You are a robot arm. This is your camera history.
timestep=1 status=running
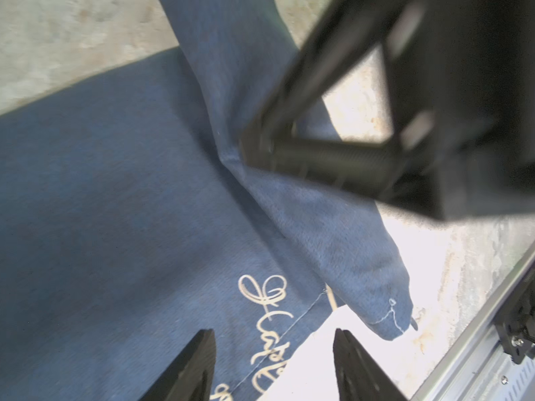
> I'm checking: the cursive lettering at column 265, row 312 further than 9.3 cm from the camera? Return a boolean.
True
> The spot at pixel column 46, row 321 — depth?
It's about 13.1 cm away.
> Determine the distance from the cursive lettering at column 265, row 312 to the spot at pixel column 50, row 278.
My estimate is 13.5 cm.
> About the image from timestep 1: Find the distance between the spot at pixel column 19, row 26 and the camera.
13.7 cm or so.
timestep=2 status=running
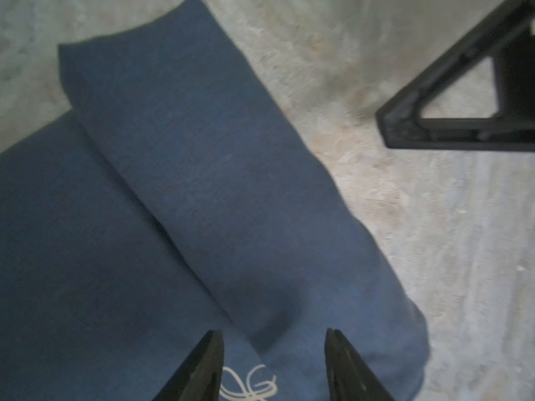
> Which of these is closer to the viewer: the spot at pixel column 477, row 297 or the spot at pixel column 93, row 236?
The nearer one is the spot at pixel column 93, row 236.
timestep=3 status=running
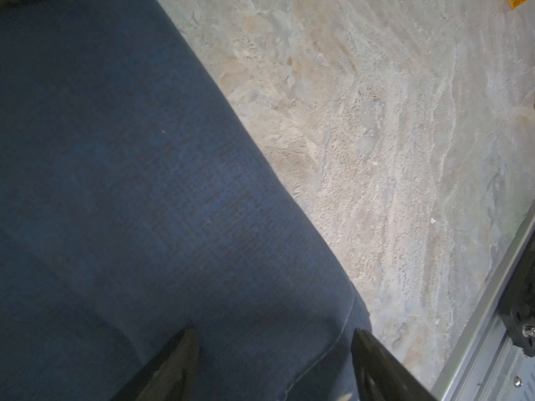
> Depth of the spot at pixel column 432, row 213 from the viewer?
Approximately 18.5 cm.
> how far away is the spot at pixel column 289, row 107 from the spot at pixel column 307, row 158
That's roughly 3.1 cm.
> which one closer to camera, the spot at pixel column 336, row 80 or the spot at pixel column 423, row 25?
the spot at pixel column 336, row 80
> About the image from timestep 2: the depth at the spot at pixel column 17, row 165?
I'd say 11.8 cm.
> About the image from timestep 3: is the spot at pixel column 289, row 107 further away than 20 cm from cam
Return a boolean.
False
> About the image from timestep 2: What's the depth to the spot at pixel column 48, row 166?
It's 12.0 cm away.
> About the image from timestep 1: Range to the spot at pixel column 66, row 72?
Roughly 14.3 cm from the viewpoint.
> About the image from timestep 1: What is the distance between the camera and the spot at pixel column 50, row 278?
13.3 cm or so.
